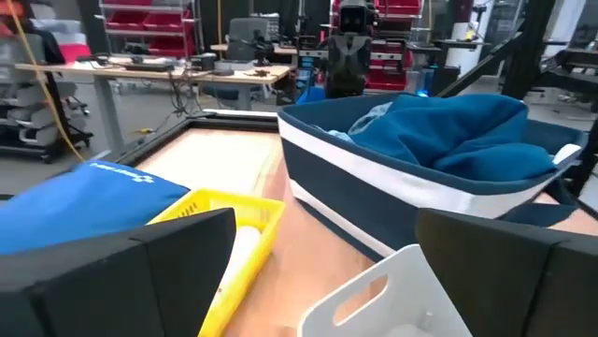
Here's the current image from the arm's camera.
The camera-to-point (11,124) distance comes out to 2.3 m.
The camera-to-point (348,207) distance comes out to 0.3 m.
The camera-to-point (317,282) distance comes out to 0.3 m.
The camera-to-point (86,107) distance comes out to 3.1 m.
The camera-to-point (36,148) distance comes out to 2.4 m.
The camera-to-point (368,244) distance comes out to 0.3 m.
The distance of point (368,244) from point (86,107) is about 3.7 m.
